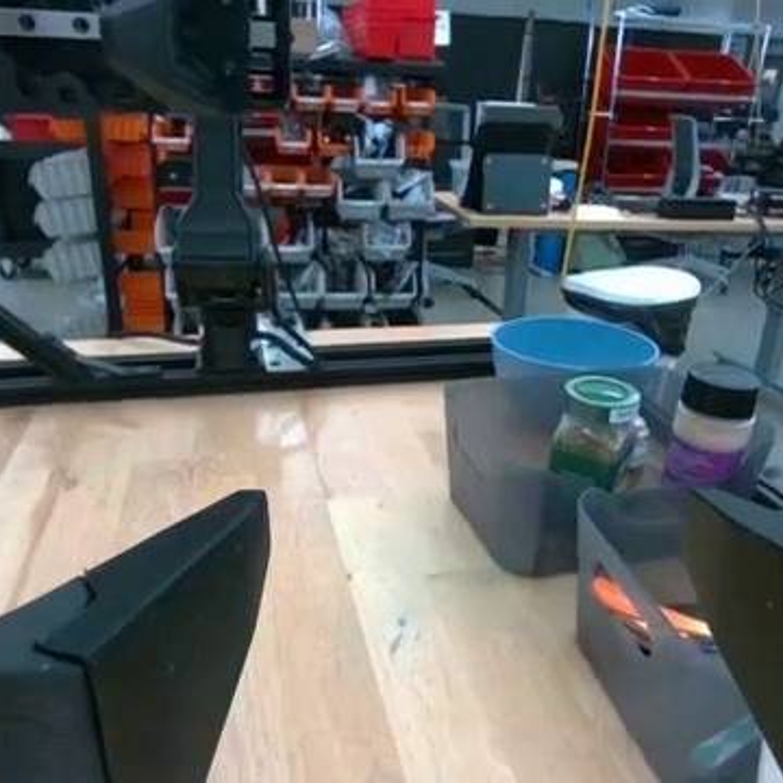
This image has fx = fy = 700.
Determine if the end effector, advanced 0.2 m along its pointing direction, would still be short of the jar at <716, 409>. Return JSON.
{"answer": true}
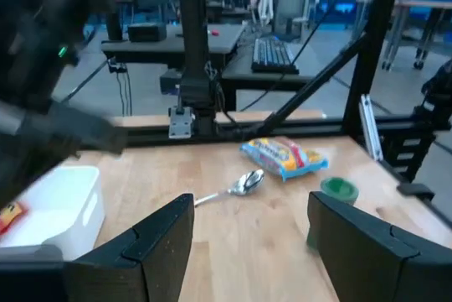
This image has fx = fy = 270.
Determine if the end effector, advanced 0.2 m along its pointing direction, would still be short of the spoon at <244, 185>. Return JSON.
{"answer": true}
